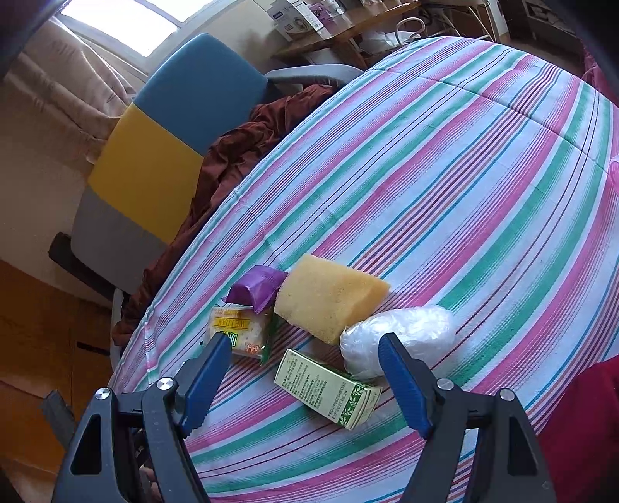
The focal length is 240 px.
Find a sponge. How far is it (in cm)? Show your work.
Location: (323, 297)
Edge pixels: (311, 333), (346, 267)
Span in pixels = √((346 − 311)² + (333 − 267)²) = 75 px
True span ≈ 5.2 cm
Depth = focal length × true span ÷ span in pixels = 240 × 5.2 ÷ 75 = 16.6 cm
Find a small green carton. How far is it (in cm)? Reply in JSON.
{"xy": [327, 390], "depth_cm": 13.9}
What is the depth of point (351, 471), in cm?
12.8
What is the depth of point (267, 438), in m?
0.179
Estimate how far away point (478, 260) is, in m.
0.136
